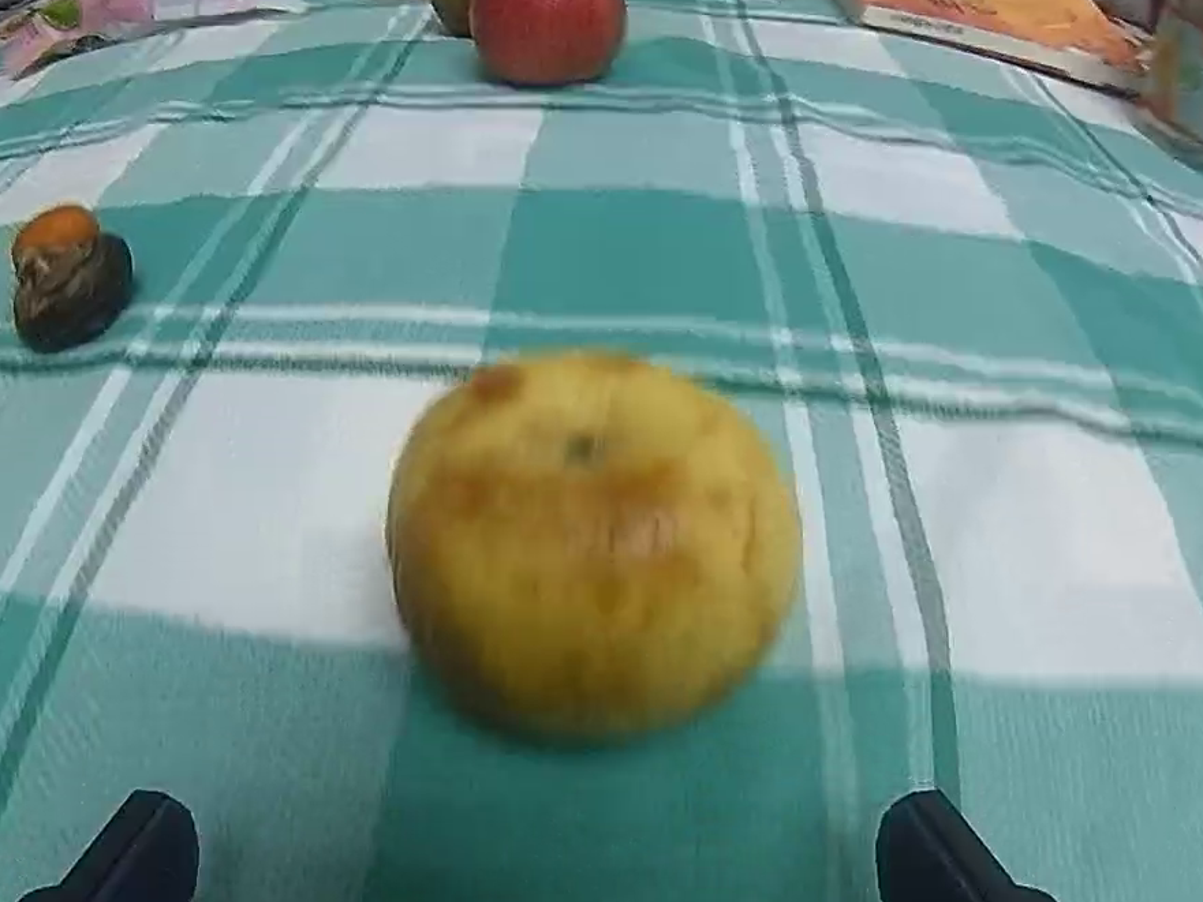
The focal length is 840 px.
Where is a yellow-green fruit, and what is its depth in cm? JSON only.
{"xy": [590, 530], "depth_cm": 10.7}
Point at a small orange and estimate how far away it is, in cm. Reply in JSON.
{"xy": [67, 223], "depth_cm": 23.3}
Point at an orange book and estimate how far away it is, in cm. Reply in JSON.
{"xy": [1038, 19], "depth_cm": 38.3}
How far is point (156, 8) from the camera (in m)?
0.42
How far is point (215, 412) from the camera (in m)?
0.20
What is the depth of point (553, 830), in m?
0.13
